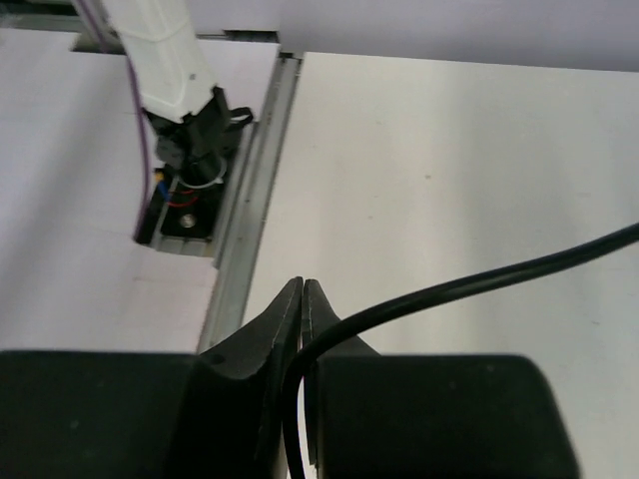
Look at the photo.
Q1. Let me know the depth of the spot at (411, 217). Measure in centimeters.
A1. 50.5 centimeters

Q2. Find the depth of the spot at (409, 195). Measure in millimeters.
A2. 521 millimeters

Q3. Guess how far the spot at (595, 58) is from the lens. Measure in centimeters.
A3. 64.6 centimeters

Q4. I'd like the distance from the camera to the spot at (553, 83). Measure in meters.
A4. 0.617 meters

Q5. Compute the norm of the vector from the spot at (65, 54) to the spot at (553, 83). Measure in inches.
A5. 32.7 inches

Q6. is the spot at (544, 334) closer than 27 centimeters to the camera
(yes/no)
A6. no

